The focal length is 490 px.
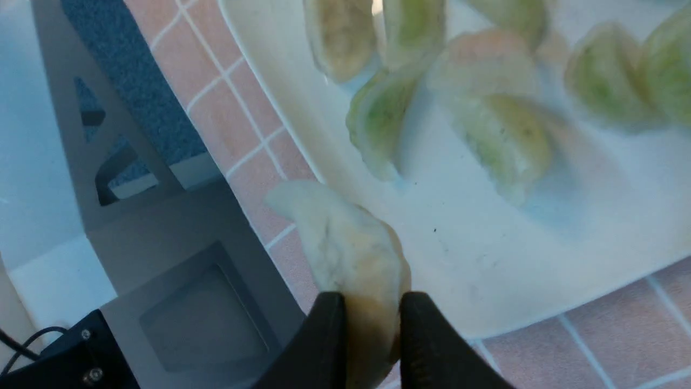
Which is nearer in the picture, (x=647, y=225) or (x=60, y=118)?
(x=647, y=225)

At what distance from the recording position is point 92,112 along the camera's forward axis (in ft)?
1.35

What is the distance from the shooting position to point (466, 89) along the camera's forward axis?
0.21 metres

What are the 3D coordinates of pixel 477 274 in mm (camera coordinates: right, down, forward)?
(55, 32, 221)

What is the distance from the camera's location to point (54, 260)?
48.0cm

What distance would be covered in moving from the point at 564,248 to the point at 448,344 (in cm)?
13.8

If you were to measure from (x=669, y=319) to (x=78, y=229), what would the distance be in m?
0.47

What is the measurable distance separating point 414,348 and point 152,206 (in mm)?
464

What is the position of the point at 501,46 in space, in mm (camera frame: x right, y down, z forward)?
(61, -66, 206)

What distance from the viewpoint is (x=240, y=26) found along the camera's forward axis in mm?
252

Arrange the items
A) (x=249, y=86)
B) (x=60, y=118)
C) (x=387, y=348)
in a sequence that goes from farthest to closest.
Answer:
(x=60, y=118) > (x=249, y=86) > (x=387, y=348)

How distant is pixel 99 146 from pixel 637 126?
41.5 centimetres

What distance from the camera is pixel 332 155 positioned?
0.802ft

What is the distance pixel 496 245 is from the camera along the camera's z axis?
219 mm

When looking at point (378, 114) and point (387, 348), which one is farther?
point (378, 114)

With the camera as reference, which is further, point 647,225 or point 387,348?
point 647,225

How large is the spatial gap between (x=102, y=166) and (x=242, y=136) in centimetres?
24.3

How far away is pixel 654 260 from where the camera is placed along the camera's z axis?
0.19m

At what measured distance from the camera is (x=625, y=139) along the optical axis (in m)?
0.20

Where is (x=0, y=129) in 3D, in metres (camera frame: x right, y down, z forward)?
(-0.271, -0.056, 0.374)

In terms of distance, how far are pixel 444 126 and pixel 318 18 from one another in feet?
0.25

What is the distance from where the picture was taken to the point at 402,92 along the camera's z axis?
224 millimetres

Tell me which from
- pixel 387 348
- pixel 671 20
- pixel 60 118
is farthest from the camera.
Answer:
pixel 60 118
